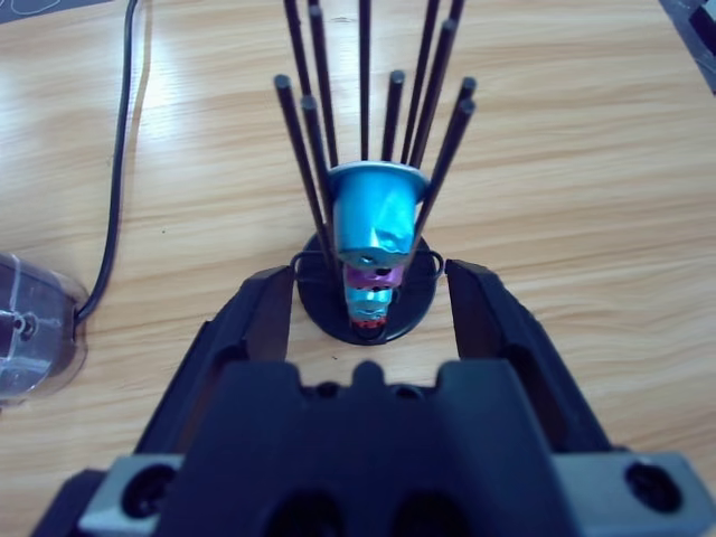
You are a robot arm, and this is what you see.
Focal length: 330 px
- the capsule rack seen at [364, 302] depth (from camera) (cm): 16.5
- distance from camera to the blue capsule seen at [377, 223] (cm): 9.7
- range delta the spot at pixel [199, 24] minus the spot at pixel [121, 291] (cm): 7.8
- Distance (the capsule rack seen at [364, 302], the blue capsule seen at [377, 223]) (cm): 7.3
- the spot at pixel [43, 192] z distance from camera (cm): 28.2
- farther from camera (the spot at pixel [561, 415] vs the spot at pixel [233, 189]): spot at pixel [233, 189]
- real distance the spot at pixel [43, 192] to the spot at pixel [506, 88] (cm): 43.5
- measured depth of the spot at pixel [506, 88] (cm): 32.3
